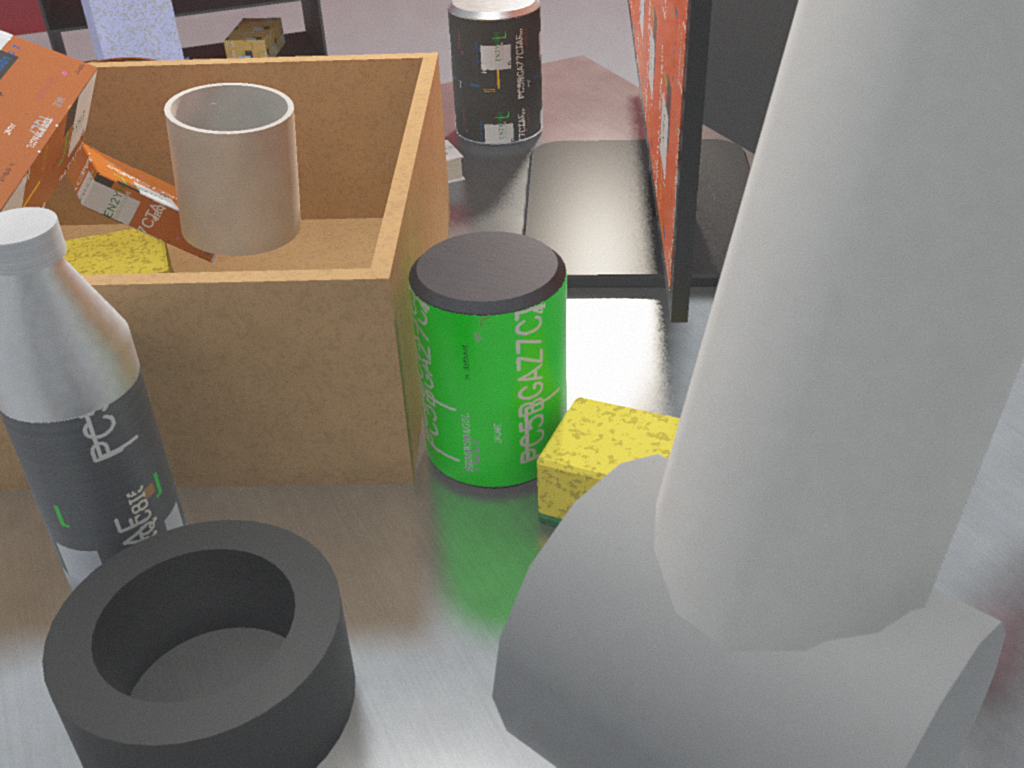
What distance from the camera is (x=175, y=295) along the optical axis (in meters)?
0.47

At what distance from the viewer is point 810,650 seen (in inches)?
8.55

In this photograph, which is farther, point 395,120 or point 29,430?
point 395,120

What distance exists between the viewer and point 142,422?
438mm

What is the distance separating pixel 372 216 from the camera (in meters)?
0.77

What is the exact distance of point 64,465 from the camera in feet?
1.39

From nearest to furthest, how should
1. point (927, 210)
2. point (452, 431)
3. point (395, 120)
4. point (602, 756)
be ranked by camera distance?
point (927, 210) → point (602, 756) → point (452, 431) → point (395, 120)

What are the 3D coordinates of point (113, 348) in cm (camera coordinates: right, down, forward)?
(-15.7, -1.4, 41.5)

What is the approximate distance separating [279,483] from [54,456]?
133 millimetres

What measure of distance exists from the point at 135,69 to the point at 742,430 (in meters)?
0.62

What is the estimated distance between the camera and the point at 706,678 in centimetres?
22.2

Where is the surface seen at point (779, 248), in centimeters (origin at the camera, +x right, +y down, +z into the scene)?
(5.2, -2.6, 20.5)

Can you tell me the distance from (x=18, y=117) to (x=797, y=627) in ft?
1.71

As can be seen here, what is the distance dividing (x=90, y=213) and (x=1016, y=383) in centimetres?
63.0

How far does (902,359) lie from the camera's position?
19.6 centimetres

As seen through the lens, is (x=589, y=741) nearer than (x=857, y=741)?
No

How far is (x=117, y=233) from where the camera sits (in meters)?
0.68
